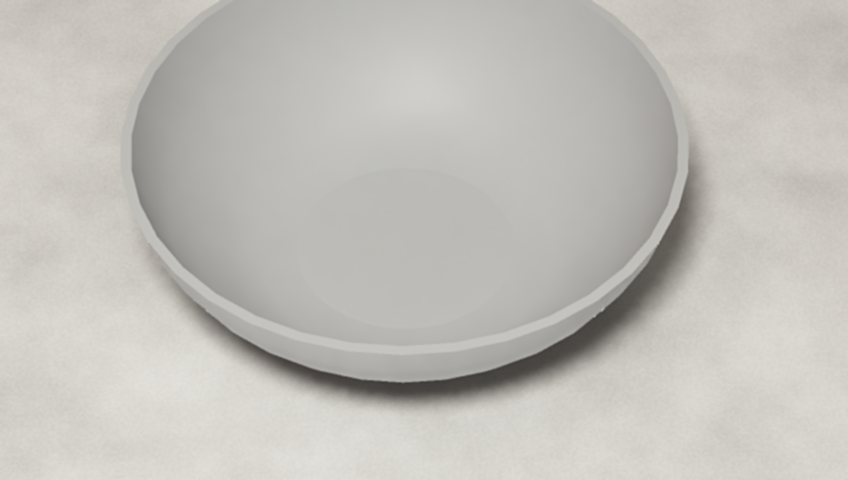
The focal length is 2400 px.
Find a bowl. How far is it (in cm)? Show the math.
Position in the image: (404, 175)
Edge pixels: (125, 190), (682, 190)
Apparent size = 682 - 125 = 557 px
Physical size ≈ 15.6 cm
Depth = focal length · physical size / apparent size = 2400 · 15.6 / 557 = 67.2 cm
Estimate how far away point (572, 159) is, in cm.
72.9
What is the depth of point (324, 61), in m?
0.75
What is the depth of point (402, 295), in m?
0.71
